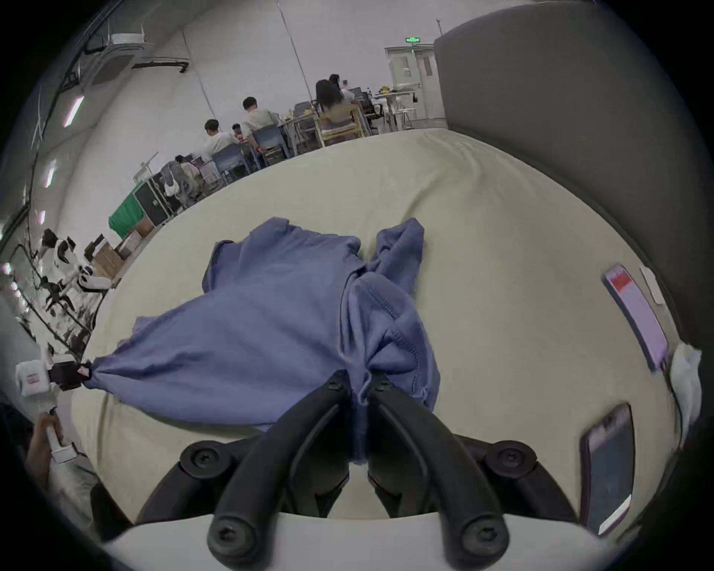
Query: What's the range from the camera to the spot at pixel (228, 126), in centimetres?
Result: 386.0 centimetres, roughly.
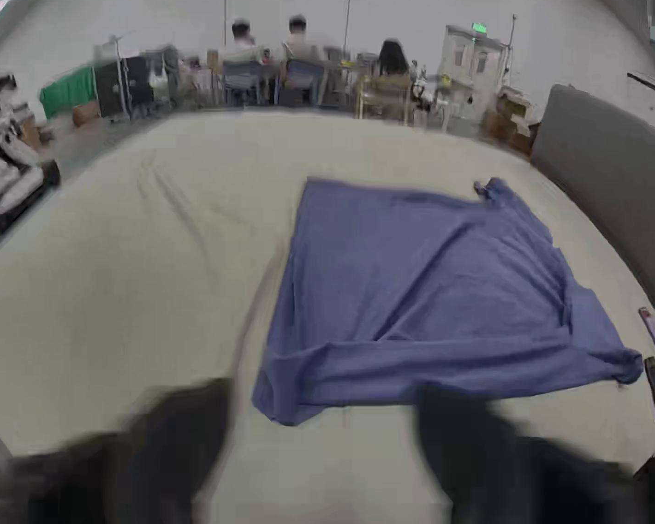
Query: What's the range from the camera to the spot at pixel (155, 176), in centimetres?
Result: 58.4 centimetres, roughly.
